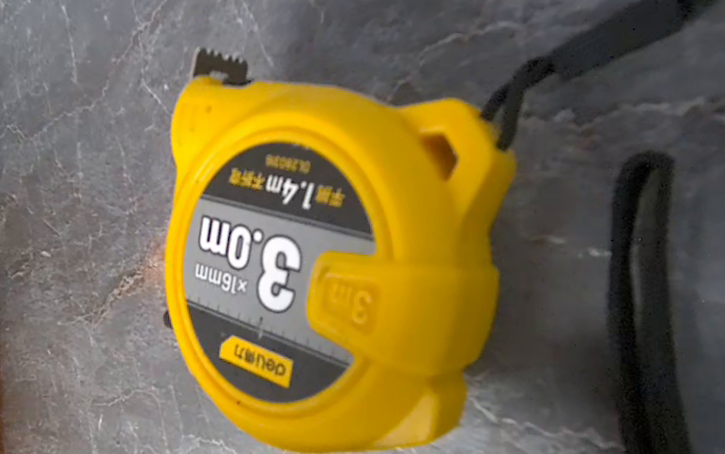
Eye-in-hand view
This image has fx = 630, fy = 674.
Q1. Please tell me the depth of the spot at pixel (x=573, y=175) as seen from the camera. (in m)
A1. 0.11 m

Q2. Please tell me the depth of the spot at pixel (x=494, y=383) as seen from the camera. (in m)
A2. 0.12 m

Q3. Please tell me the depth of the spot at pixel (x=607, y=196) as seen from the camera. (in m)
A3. 0.11 m

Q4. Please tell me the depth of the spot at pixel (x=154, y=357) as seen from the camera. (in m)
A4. 0.16 m

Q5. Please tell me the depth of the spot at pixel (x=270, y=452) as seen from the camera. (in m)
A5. 0.15 m

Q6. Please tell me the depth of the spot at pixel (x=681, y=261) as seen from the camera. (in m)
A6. 0.11 m

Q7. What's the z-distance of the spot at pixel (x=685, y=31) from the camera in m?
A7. 0.11 m

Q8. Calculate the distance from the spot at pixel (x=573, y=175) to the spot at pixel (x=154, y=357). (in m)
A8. 0.11 m

